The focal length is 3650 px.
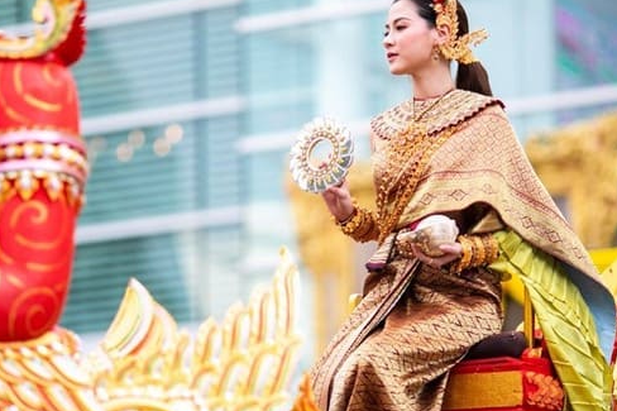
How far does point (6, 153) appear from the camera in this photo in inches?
231

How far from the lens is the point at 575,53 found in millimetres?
22192

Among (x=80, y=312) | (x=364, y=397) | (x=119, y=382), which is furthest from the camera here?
(x=80, y=312)

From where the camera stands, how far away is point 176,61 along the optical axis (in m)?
23.1

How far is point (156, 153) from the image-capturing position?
23.0 metres

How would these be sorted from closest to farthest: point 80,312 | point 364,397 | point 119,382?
point 119,382
point 364,397
point 80,312

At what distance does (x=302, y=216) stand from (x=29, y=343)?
16580 mm

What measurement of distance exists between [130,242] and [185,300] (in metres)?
0.54

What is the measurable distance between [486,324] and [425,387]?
0.30 metres

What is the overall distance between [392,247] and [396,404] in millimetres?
769

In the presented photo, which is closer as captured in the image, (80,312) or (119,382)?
(119,382)

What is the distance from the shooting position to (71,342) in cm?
600

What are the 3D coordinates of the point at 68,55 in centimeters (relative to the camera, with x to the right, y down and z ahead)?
(-40, -25, 610)

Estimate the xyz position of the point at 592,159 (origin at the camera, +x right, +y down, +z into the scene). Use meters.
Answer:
(1.66, -0.27, 21.32)

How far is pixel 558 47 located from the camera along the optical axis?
22218mm

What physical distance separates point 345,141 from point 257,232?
15352mm

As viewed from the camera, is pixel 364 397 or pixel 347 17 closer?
pixel 364 397

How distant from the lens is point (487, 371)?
8.14m

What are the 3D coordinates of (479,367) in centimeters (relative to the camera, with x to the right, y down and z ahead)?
(38, 36, 817)

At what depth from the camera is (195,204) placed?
75.6ft

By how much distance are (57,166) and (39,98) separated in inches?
5.0

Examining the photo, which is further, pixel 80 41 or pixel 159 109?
pixel 159 109

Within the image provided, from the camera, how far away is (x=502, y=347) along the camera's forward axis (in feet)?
27.3
